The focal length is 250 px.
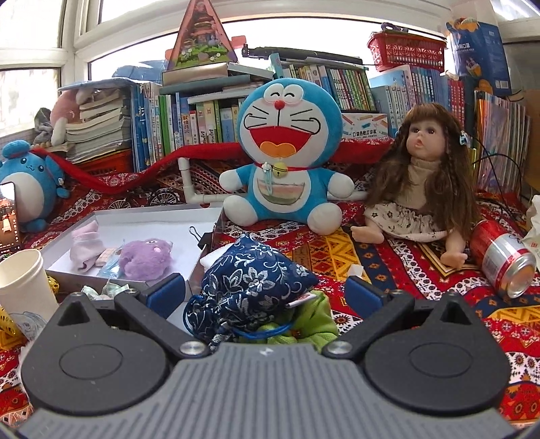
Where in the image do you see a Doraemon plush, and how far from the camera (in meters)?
(287, 145), 0.359 meters

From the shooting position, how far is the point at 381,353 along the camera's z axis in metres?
0.05

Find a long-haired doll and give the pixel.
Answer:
(425, 176)

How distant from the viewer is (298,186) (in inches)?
15.12

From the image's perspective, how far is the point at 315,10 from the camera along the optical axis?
543 millimetres

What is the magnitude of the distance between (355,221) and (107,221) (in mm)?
491

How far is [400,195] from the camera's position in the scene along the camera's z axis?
35.3 cm

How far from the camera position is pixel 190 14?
48.0cm

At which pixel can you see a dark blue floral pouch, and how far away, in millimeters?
[250,280], 167 millimeters

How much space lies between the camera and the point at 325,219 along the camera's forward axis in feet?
1.20

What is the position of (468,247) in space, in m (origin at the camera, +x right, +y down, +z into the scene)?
(0.289, 0.045, 0.273)

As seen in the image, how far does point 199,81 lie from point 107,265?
1.419 ft

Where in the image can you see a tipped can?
(503, 260)

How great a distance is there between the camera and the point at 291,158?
1.212 feet

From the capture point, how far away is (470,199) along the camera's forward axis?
0.883 ft

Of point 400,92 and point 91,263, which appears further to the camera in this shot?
point 400,92

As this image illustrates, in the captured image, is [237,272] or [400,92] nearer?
[237,272]

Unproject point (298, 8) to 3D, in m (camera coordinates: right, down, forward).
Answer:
(0.091, -0.602, 0.543)

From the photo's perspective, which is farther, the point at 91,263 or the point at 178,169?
the point at 178,169

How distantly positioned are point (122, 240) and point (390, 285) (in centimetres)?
42.1

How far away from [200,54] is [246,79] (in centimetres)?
16.7
